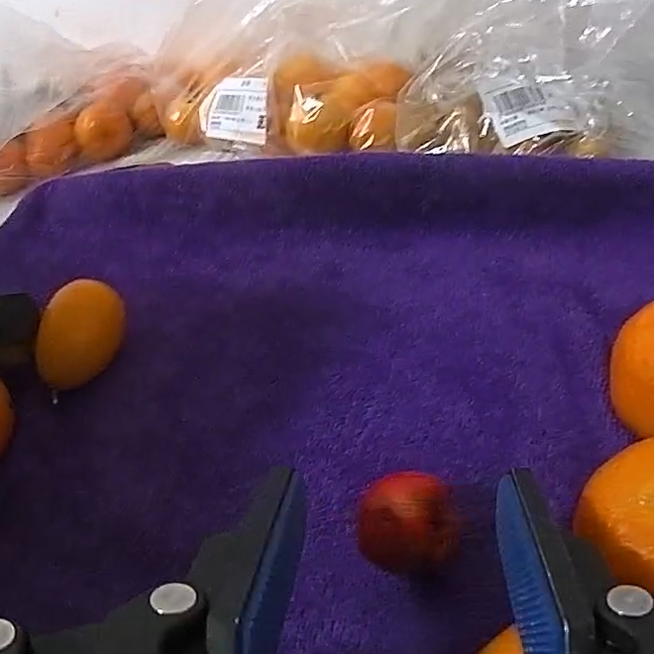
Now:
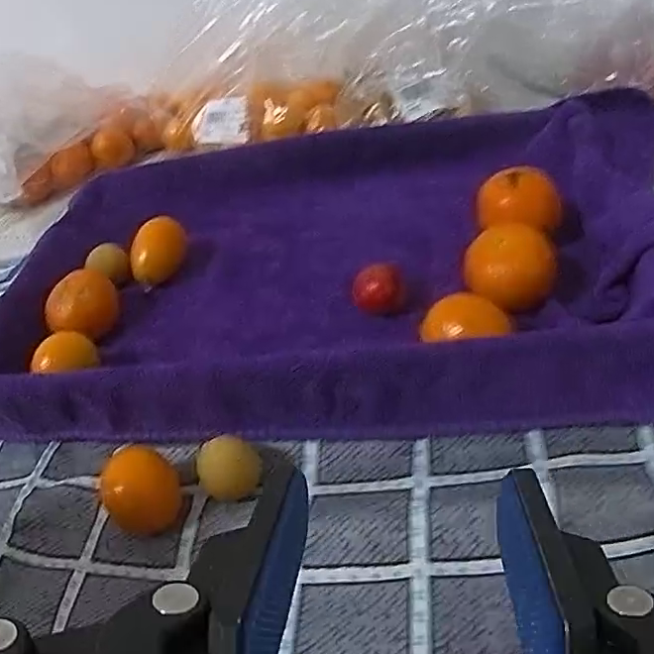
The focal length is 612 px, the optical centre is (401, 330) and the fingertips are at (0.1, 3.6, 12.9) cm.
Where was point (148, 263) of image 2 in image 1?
[58, 356]
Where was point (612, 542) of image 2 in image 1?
out of view
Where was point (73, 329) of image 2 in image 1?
out of view
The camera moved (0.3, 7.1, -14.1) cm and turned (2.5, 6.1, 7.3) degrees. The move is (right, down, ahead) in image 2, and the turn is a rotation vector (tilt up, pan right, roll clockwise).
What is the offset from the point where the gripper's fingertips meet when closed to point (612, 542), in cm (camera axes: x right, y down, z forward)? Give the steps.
Match in image 1: out of view, so can't triangulate
Depth by eye: about 18.2 cm
Right of the camera: about 6.9 cm
Down from the camera: about 6.9 cm
From the fingertips = (right, down, depth) - fingertips = (6.9, 6.9, 18.2) - (0.1, 3.6, 12.9) = (6.8, 3.3, 5.3) cm
Between the fingers? no
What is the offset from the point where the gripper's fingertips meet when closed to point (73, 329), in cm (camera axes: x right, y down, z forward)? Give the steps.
Match in image 1: out of view, so can't triangulate
Depth by eye: about 27.9 cm
Right of the camera: about -16.7 cm
Down from the camera: about -0.1 cm
From the fingertips = (right, down, depth) - fingertips = (-16.7, -0.1, 27.9) - (0.1, 3.6, 12.9) = (-16.8, -3.7, 15.0) cm
Between the fingers? no
